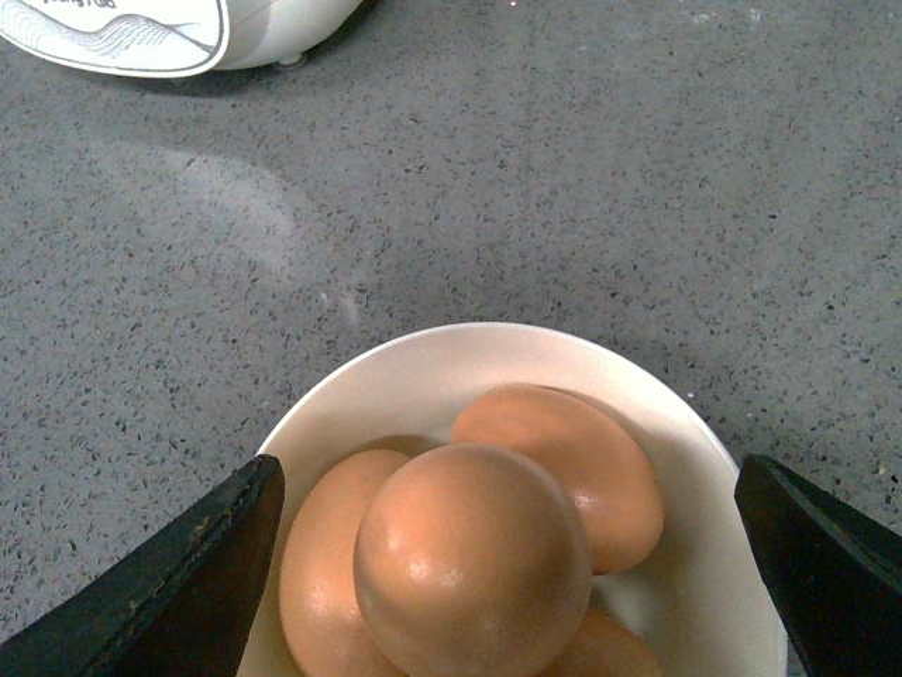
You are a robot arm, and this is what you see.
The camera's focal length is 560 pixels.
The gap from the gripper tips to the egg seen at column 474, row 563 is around 2.3 centimetres.
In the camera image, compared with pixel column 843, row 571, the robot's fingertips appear higher.
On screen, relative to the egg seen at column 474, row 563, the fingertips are higher.
